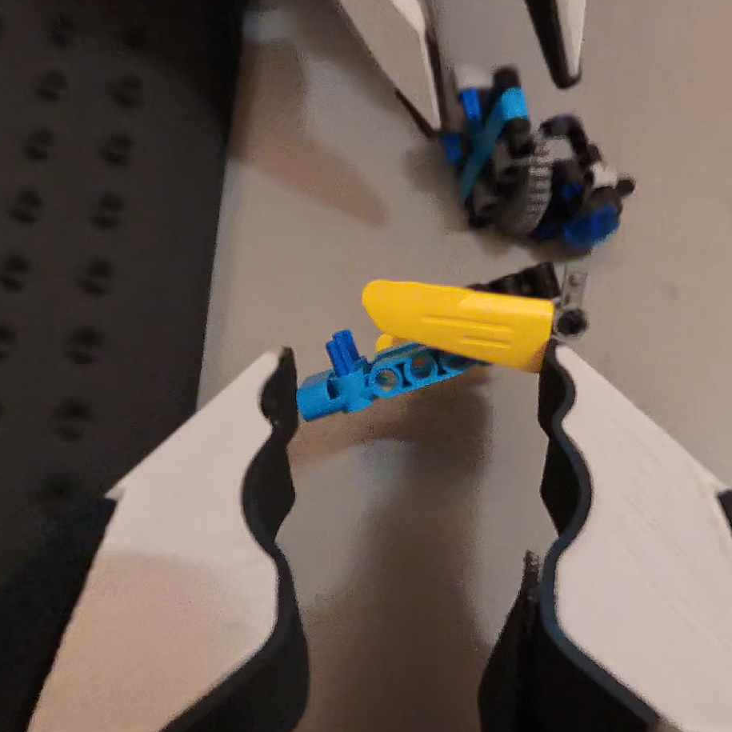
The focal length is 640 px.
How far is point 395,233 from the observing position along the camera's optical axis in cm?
20.6

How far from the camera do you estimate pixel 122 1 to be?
0.743 feet

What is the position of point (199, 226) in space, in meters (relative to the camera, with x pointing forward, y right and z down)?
(0.208, -0.050, -0.042)

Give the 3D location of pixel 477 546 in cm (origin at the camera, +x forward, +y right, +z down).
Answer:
(16.9, 3.1, 4.9)

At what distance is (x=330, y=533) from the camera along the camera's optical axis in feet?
0.584

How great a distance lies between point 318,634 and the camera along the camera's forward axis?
170mm

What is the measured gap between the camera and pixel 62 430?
0.180 m

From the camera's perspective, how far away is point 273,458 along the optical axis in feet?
0.335

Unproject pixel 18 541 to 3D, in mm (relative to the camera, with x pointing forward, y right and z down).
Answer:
(171, -87, 46)

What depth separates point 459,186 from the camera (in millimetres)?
205

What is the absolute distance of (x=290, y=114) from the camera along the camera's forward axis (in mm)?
229

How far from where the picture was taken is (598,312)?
0.605ft
